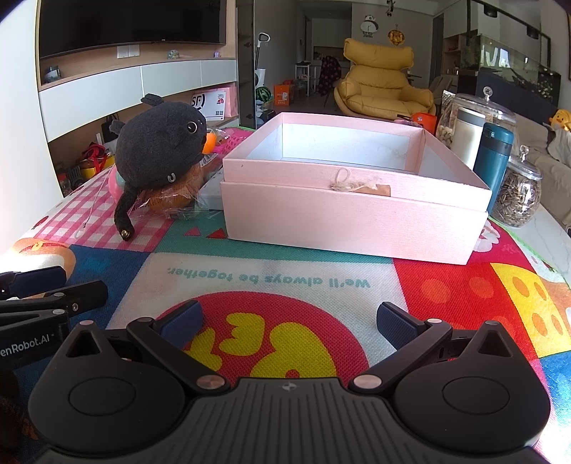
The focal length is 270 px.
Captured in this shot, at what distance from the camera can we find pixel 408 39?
3649 mm

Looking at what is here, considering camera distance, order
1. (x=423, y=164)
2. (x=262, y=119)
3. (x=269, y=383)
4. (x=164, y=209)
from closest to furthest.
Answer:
(x=269, y=383)
(x=164, y=209)
(x=423, y=164)
(x=262, y=119)

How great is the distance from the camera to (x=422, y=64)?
379.6 centimetres

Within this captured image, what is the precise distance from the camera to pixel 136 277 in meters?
0.177

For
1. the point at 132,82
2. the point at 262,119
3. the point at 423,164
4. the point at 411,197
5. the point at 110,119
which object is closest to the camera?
the point at 411,197

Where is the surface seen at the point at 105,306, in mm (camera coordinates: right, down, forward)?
(-129, 46, 153)

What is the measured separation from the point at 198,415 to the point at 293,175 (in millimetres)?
152

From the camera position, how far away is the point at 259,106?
261.2cm

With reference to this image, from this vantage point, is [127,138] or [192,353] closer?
[192,353]

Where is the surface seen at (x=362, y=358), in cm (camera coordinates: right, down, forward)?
(4.0, 6.3, 13.0)

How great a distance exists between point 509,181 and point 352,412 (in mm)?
628

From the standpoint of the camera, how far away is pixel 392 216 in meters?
0.174

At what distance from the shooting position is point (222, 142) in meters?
0.342

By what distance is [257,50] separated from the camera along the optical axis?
2.355 metres

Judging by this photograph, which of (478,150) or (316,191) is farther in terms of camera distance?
(478,150)

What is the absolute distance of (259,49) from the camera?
2.519 metres

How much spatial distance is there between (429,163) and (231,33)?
2.176 meters

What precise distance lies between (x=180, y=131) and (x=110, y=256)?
4.80 inches

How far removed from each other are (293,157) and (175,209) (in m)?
0.188

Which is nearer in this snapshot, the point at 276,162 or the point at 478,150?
the point at 276,162

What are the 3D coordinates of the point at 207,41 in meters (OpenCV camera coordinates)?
(-0.589, -1.464, 1.487)

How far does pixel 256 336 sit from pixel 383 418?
0.108 meters

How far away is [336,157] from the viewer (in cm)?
34.5
